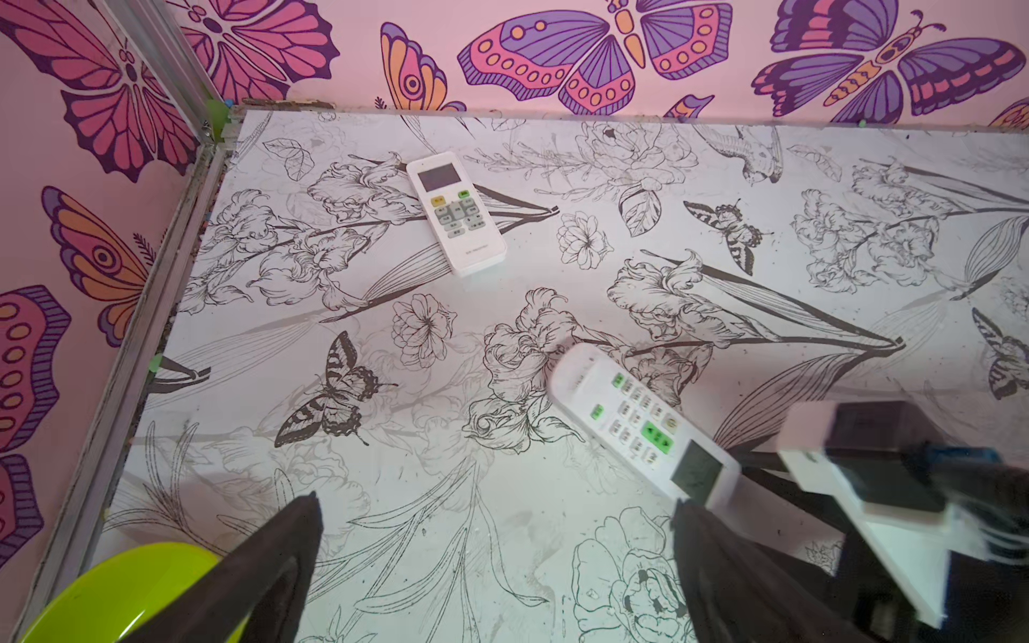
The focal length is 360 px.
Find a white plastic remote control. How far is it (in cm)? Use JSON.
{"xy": [673, 454], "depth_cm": 26.3}
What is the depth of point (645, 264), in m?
0.353
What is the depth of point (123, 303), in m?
0.329
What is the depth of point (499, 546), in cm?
24.5
